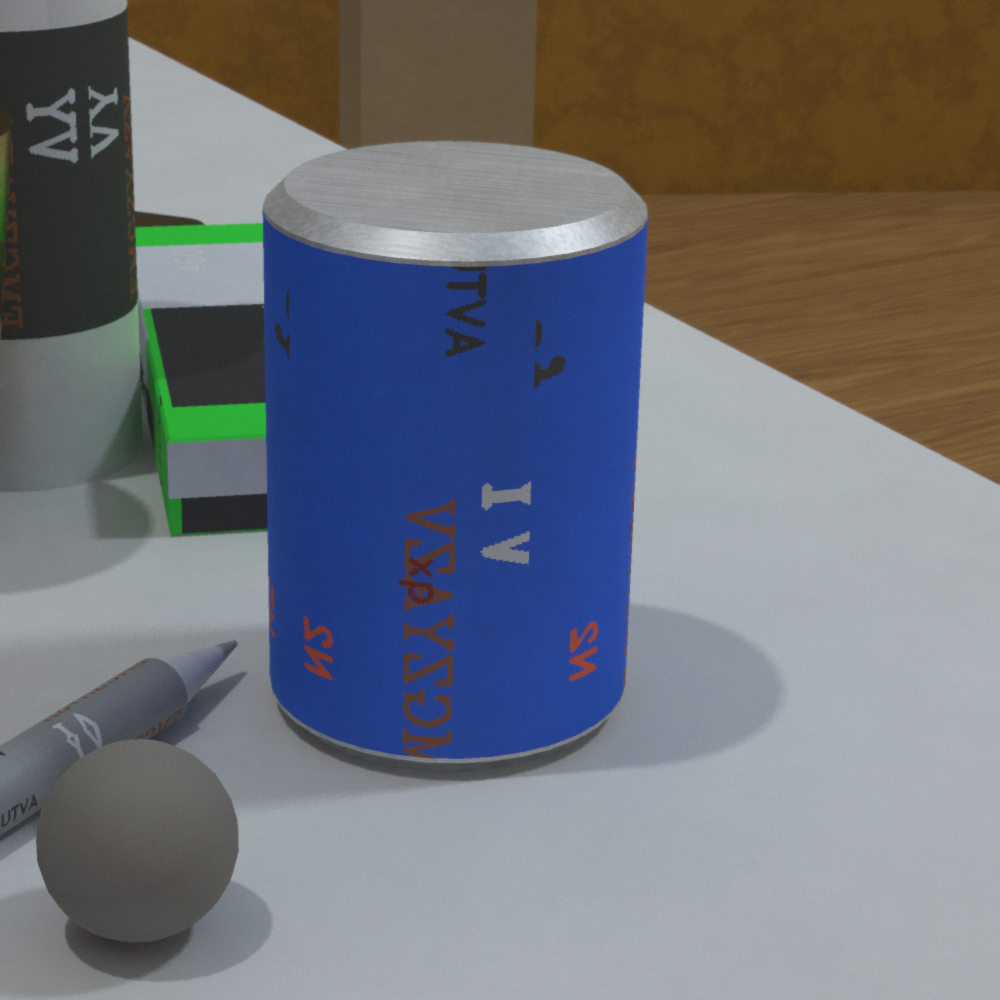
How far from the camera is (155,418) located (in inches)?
24.05

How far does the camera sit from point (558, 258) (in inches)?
17.20

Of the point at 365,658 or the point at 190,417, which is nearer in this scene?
the point at 365,658

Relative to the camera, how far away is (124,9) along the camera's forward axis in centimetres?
58.4

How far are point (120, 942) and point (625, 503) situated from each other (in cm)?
13.1

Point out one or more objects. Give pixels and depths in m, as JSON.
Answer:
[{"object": "can", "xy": [451, 448], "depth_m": 0.445}]

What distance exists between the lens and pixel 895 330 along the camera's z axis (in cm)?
328.0

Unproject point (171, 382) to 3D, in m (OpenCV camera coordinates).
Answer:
(-0.082, -0.029, 0.605)

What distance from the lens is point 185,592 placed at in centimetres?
55.0

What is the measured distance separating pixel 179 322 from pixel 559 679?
21.7 cm

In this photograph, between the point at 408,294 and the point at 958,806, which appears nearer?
the point at 408,294

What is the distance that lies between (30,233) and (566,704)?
0.192 m

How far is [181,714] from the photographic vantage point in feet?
1.598

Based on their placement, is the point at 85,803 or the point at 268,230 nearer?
the point at 85,803

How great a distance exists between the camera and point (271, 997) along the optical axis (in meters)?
0.404

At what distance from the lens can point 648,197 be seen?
3867mm

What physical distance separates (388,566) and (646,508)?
0.513 feet

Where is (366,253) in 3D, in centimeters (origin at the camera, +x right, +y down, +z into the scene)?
(-2.4, -4.4, 43.4)
